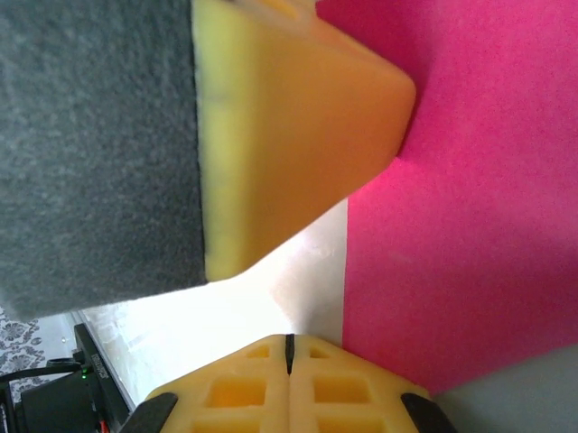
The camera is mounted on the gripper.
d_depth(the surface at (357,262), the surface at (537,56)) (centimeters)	3.0
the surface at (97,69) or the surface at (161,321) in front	surface at (97,69)
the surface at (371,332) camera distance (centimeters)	7.7
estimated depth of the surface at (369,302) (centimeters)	7.6
